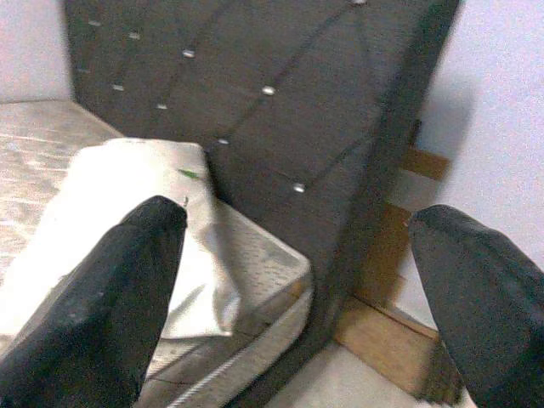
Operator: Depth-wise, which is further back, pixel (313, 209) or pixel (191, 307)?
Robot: pixel (313, 209)
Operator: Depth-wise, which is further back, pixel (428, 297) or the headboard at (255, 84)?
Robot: the headboard at (255, 84)
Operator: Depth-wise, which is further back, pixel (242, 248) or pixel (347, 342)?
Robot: pixel (347, 342)
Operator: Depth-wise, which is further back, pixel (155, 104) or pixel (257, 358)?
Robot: pixel (155, 104)
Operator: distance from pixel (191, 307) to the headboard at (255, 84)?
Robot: 49.5 centimetres
